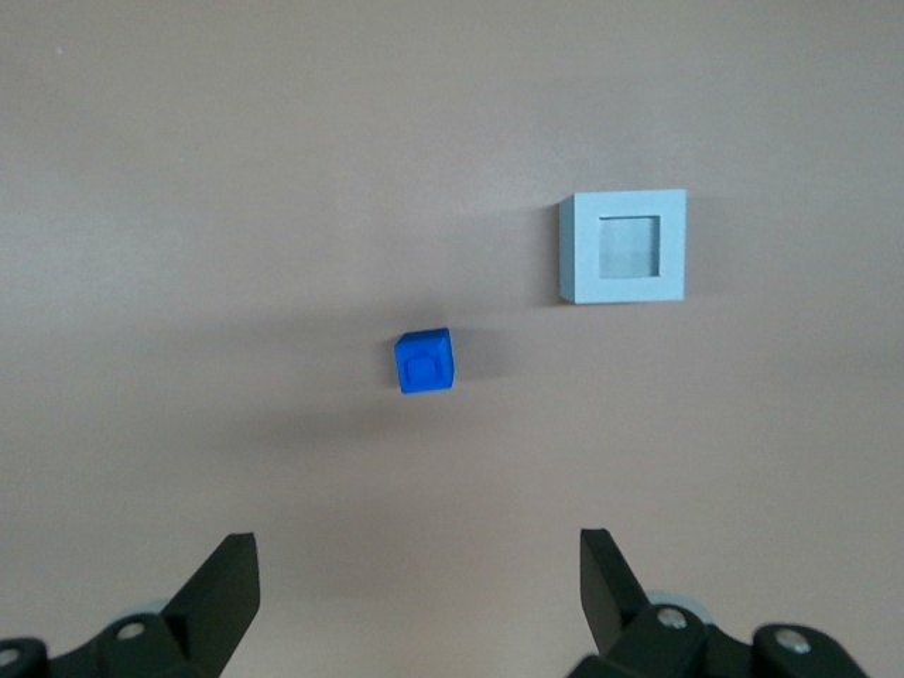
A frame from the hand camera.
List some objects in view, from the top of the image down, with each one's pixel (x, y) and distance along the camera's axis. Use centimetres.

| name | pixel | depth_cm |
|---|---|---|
| light blue square block | [615, 246] | 45.5 |
| blue cube | [424, 359] | 46.2 |

